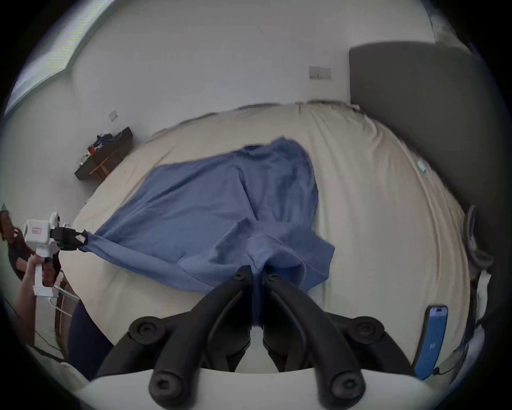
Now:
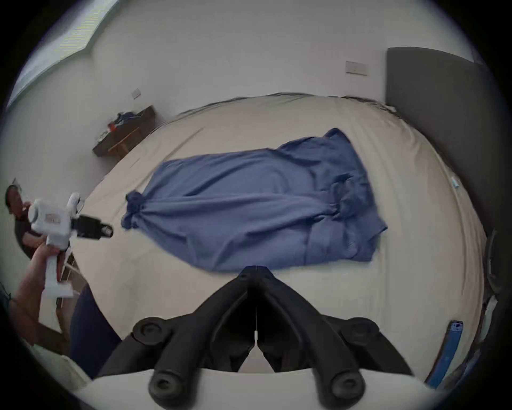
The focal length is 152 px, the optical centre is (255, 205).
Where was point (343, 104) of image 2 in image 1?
[305, 109]
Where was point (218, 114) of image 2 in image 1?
[189, 132]
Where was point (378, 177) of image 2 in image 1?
[328, 175]
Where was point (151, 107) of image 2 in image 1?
[128, 129]
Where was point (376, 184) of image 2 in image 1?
[324, 182]
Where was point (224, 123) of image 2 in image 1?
[192, 141]
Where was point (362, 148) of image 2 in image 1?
[315, 150]
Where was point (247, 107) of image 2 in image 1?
[214, 123]
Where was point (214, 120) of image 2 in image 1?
[184, 139]
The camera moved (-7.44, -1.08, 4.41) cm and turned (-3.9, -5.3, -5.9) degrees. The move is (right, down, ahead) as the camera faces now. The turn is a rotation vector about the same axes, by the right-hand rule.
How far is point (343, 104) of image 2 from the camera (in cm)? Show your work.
Match in image 1: (305, 109)
Lens distortion: too large to triangulate
Estimated depth ≈ 69.7 cm
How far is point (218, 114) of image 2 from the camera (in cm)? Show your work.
Match in image 1: (189, 132)
Lens distortion: too large to triangulate
Estimated depth ≈ 83.1 cm
